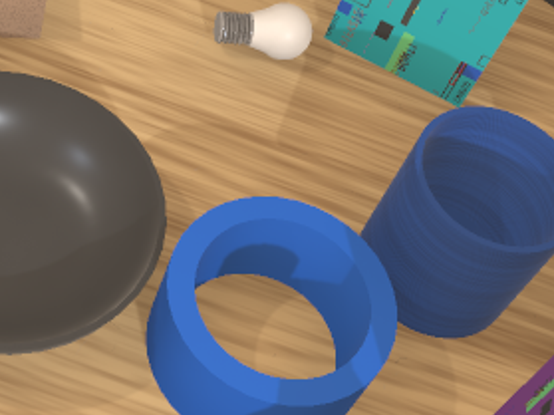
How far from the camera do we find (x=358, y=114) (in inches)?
25.32

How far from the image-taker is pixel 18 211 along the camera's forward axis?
551 mm

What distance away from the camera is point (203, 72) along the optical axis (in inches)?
24.83

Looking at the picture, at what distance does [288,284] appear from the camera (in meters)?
0.572

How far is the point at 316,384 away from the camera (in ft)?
1.619

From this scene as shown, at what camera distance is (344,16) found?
0.649 m

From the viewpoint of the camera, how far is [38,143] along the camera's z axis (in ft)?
1.850
